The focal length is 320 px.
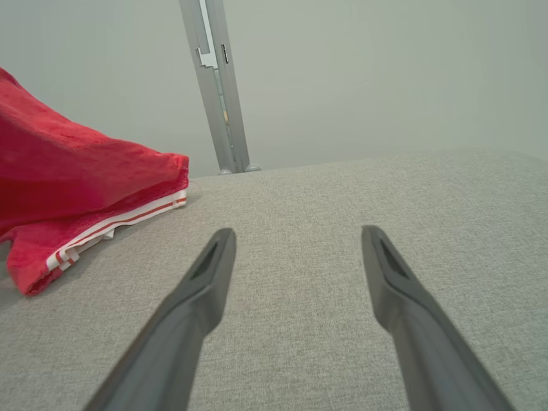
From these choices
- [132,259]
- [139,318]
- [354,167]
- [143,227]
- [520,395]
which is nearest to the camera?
[520,395]

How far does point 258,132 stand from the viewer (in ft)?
2.42

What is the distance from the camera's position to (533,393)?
6.45 inches

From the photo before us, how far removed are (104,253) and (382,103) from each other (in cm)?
63.9

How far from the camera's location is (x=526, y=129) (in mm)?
759

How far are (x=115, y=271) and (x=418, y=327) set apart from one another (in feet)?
0.90

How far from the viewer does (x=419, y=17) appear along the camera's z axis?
2.049 ft

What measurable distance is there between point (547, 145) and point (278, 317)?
93.5 cm

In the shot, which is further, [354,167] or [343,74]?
[343,74]

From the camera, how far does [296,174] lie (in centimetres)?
42.9

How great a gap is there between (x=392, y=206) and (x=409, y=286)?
0.26 m

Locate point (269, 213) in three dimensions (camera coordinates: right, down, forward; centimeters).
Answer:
(-0.4, 0.9, 33.5)

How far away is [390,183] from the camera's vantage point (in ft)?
1.22

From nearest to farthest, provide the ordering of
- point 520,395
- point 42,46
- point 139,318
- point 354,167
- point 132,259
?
point 520,395
point 139,318
point 132,259
point 354,167
point 42,46

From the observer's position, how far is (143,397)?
2.22 inches

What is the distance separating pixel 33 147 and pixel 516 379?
1.227ft

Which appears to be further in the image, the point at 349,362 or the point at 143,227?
the point at 143,227

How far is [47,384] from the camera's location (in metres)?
0.20

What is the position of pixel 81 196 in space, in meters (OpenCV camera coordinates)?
(-0.177, -0.009, 0.297)

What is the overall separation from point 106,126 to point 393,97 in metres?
0.64

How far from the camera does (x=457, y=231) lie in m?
0.28

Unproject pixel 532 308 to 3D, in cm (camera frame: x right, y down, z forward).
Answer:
(17.8, 7.1, 20.7)

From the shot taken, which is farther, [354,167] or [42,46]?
[42,46]
